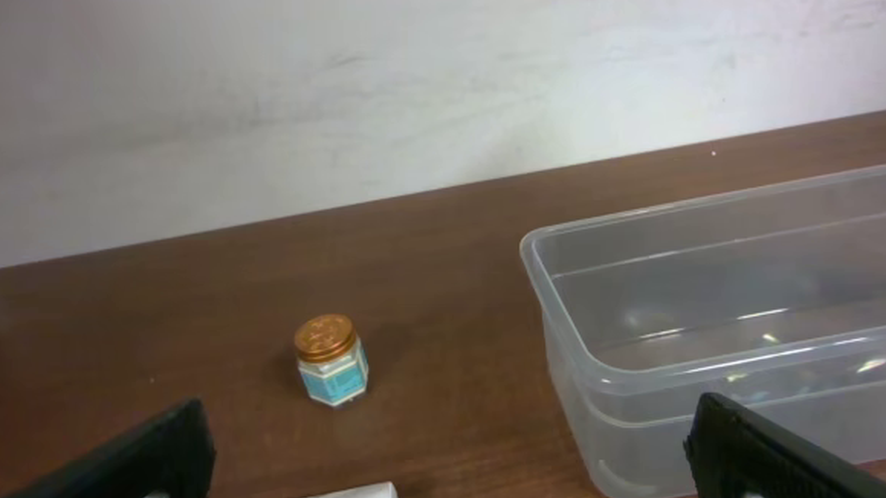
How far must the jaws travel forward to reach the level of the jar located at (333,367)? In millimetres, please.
about 178 millimetres

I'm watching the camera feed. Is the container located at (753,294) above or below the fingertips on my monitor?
above

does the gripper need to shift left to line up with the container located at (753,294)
no

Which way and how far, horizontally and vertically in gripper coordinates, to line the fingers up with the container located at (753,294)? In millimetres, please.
206 millimetres right, 106 millimetres down

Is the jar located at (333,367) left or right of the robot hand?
left

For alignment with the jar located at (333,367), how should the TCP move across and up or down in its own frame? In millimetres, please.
77 millimetres left, 135 millimetres down

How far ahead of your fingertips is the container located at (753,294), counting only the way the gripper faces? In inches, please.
about 8.7 inches

